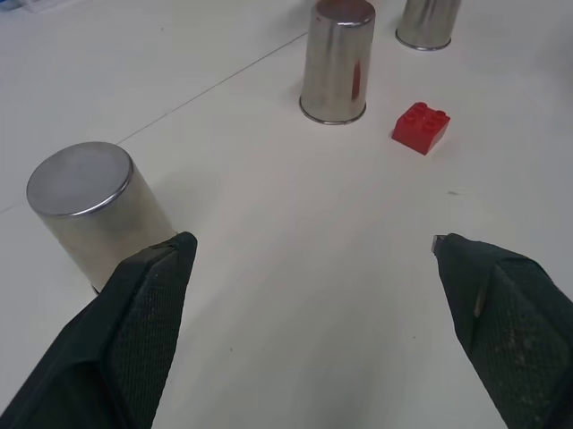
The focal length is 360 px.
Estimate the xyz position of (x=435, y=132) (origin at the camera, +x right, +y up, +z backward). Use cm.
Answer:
(11.1, 6.2, -26.8)

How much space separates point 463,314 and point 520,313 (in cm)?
2.1

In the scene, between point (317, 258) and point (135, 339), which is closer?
point (135, 339)

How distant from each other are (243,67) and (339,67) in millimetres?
126

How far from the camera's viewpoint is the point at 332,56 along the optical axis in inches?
10.38

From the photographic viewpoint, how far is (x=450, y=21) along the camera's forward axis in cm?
35.8

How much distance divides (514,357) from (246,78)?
33.0 centimetres

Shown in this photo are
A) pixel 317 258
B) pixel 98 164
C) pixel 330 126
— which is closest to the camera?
pixel 98 164

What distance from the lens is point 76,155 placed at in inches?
6.49

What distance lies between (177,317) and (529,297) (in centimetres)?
7.5

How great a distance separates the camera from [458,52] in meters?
0.369

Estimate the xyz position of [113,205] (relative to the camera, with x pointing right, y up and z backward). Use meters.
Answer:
(-0.077, 0.004, -0.156)

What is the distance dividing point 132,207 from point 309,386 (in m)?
0.122

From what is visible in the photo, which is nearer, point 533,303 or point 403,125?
point 533,303

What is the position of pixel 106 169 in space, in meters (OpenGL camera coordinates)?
(-0.083, 0.021, -0.161)

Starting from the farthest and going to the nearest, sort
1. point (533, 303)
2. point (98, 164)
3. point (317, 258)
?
1. point (317, 258)
2. point (98, 164)
3. point (533, 303)

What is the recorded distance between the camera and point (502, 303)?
0.225 ft

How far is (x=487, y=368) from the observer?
0.075m

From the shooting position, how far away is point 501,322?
0.227 ft

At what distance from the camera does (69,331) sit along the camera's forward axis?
6.0 centimetres

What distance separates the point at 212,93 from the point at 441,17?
0.240 m

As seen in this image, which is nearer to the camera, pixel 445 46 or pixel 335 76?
pixel 335 76

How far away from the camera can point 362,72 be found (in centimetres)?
27.9
